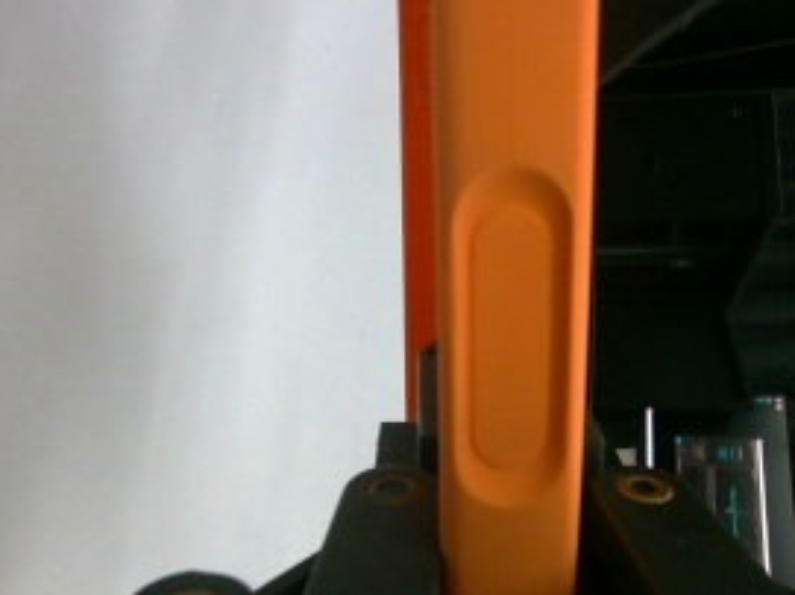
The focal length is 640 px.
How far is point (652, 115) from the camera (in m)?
1.626
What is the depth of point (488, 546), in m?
0.060
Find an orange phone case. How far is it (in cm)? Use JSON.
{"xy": [511, 48], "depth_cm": 4.8}
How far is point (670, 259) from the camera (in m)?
2.092
